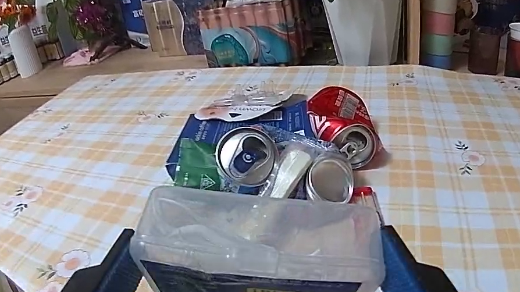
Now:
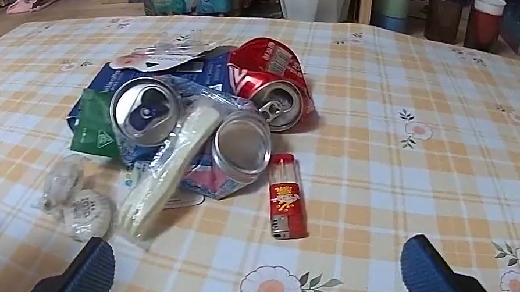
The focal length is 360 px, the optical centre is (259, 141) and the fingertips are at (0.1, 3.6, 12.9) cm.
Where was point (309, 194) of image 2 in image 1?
[387, 219]
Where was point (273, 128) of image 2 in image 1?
[353, 165]
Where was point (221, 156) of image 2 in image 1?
[315, 191]
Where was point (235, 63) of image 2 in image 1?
[313, 111]
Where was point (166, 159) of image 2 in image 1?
[268, 196]
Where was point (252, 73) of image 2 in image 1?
[331, 118]
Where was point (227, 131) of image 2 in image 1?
[318, 170]
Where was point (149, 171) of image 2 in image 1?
[252, 208]
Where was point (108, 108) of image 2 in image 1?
[211, 155]
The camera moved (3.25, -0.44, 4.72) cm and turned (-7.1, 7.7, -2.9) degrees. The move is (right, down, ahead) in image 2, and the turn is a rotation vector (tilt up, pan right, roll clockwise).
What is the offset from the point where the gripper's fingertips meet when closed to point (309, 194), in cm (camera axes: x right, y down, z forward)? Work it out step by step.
Match in image 1: (387, 219)
Lens distortion: too large to triangulate
Estimated depth: about 28.0 cm
Right of the camera = (x - centre x) * depth / focal length = (309 - 259) * 28.0 / 360 = 3.9 cm
Down from the camera = (y - centre y) * depth / focal length = (194 - 141) * 28.0 / 360 = 4.1 cm
From the fingertips = (right, down, depth) - fingertips = (3.9, 4.1, 28.0) - (0.1, 3.6, 12.9) = (3.8, 0.5, 15.1) cm
Between the fingers? no
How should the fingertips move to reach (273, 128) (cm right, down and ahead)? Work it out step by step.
Match in image 1: (353, 165)
Lens distortion: too large to triangulate
Estimated depth: about 33.4 cm
Right of the camera = (x - centre x) * depth / focal length = (273 - 259) * 33.4 / 360 = 1.3 cm
Down from the camera = (y - centre y) * depth / focal length = (128 - 141) * 33.4 / 360 = -1.2 cm
From the fingertips = (right, down, depth) - fingertips = (1.3, -1.2, 33.4) - (0.1, 3.6, 12.9) = (1.2, -4.8, 20.5) cm
Between the fingers? no
